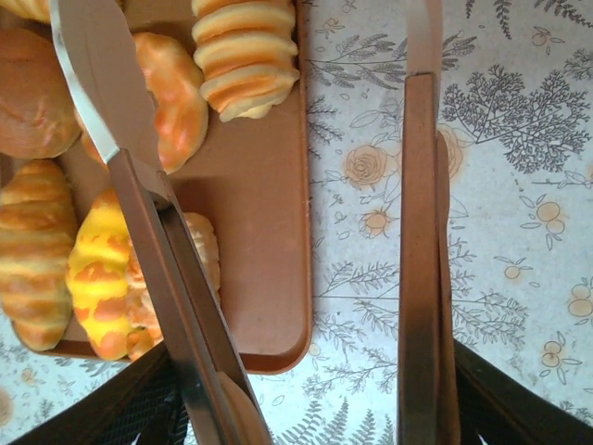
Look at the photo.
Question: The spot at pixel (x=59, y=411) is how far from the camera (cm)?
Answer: 32.0cm from the camera.

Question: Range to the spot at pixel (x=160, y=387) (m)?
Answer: 0.078m, roughly.

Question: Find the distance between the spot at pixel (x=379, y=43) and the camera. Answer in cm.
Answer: 23.4cm or so.

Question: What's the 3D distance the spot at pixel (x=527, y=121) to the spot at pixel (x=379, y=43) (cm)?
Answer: Straight line: 10.4cm.

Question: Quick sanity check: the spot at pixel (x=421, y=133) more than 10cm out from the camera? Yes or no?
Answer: no

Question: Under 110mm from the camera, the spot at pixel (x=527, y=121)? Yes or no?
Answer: no

